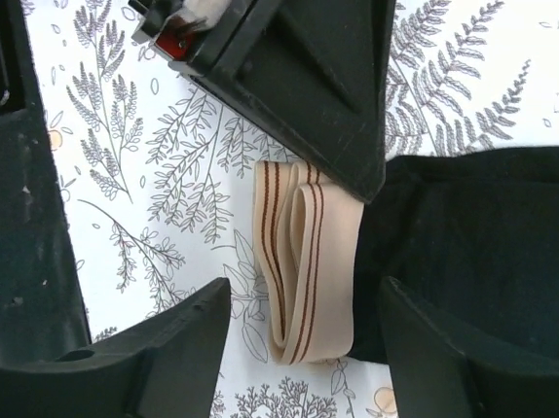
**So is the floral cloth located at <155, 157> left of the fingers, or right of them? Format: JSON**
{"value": "left"}

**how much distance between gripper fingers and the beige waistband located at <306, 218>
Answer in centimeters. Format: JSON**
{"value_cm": 3.0}

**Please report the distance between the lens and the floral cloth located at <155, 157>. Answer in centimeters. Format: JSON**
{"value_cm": 18.7}

